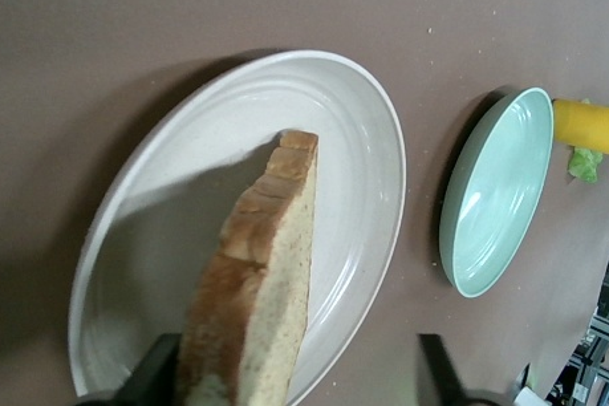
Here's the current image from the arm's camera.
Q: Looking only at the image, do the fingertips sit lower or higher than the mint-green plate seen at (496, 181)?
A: lower
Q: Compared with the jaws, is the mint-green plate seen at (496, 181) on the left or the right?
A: right
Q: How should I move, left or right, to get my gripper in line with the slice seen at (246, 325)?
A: left
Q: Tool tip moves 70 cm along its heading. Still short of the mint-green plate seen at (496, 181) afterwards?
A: no
